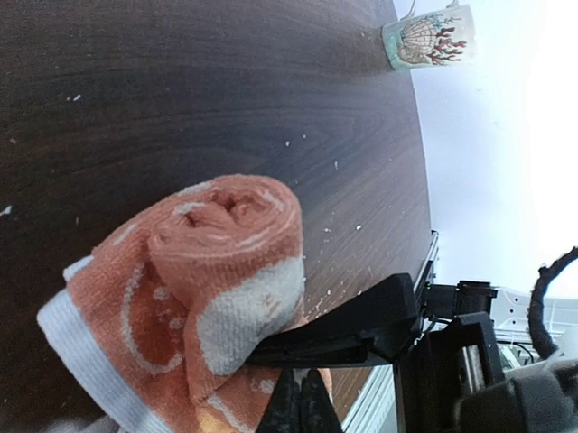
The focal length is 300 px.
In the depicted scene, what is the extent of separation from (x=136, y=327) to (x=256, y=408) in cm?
6.0

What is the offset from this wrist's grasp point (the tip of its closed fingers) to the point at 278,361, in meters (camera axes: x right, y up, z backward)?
(-0.008, -0.002, -0.022)

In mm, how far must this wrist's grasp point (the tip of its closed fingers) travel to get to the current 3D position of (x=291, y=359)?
21

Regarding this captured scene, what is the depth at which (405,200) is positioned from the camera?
430mm

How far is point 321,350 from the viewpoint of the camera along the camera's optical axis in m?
0.11

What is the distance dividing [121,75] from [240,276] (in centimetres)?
9.4

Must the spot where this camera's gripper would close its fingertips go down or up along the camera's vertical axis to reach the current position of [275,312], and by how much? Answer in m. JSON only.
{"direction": "up", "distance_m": 0.024}

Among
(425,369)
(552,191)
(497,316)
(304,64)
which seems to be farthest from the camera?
(552,191)

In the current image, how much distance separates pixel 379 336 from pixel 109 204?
0.373ft

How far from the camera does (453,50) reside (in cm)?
32.9

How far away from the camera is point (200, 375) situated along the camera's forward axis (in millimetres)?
97

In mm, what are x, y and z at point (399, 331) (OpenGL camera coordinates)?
(39, -41, -107)

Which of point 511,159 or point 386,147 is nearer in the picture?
point 386,147

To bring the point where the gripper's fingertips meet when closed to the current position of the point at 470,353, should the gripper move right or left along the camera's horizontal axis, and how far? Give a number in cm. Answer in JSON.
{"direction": "right", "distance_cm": 6.1}

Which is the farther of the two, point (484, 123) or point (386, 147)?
point (484, 123)

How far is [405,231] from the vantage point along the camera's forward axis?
0.43 m

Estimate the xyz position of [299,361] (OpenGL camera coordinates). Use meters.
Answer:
(0.001, -0.056, -0.116)

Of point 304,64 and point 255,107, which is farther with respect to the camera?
point 304,64

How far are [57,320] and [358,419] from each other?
33.8 cm

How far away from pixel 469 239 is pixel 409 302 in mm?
633

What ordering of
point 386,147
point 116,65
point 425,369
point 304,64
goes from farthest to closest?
point 386,147
point 304,64
point 425,369
point 116,65

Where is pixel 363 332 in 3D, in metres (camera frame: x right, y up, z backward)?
(0.024, -0.038, -0.102)

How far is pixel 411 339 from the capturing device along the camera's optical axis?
0.389ft

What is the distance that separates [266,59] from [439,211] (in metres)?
0.58

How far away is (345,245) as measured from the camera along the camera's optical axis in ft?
0.86

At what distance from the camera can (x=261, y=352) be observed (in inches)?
4.41

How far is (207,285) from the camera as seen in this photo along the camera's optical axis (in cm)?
8.9
